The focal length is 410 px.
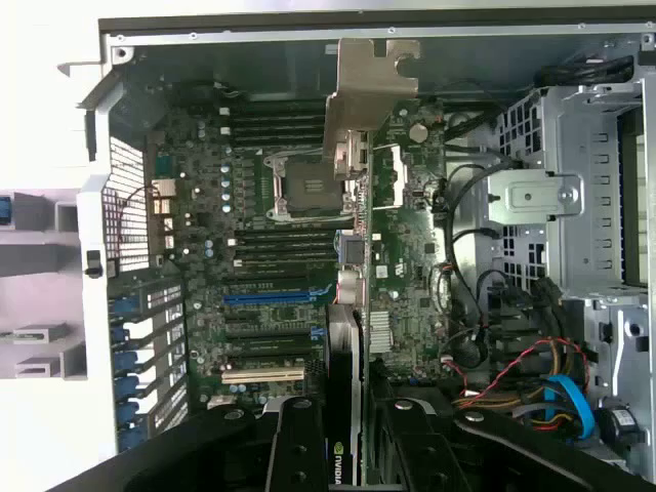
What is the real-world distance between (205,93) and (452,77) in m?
0.234

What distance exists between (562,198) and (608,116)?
0.084 m

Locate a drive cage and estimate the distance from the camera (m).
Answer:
[606,174], 0.354 m

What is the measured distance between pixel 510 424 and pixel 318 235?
339 mm

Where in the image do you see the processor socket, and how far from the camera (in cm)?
[305, 186], 42.2 cm

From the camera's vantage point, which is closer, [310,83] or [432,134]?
[310,83]

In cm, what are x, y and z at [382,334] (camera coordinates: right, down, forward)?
(5.9, 8.9, 42.8)

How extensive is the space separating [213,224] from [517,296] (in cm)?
32.1

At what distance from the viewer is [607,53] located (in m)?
0.332

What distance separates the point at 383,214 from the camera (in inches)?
16.80

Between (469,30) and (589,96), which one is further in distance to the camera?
(589,96)

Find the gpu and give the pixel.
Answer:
(346, 306)

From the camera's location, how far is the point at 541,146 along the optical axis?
0.359m

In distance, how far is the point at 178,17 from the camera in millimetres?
275

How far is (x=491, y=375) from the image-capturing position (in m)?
0.416

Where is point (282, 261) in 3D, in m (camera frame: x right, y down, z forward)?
(-0.047, 0.012, 0.427)

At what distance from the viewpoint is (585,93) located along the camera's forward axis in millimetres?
336

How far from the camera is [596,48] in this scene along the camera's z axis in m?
0.323

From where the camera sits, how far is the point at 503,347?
0.411m

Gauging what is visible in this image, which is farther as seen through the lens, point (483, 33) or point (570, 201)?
point (570, 201)
